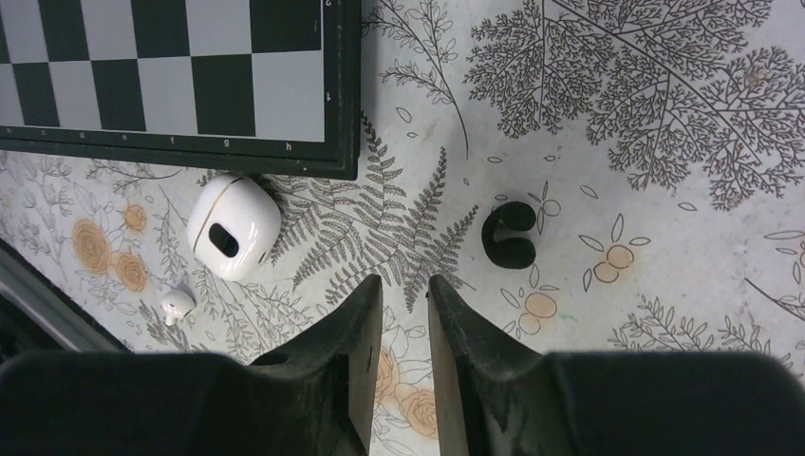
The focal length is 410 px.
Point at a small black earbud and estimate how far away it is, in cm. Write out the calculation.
Position in the image: (513, 254)
Edge pixels: (507, 268), (509, 202)
Size in the image = √((509 − 507)² + (268 − 202)²) = 66 px
Actual size ≈ 2.6 cm
Depth = focal length × actual size ÷ size in the image = 410 × 2.6 ÷ 66 = 16.2 cm
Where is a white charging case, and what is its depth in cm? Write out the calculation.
Position in the image: (235, 218)
Edge pixels: (193, 207), (272, 247)
Size in the image = √((272 − 193)² + (247 − 207)²) = 89 px
Actual size ≈ 4.4 cm
Depth = focal length × actual size ÷ size in the image = 410 × 4.4 ÷ 89 = 20.3 cm
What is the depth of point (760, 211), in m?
0.137
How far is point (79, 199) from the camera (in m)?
0.276
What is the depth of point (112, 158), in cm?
22.4
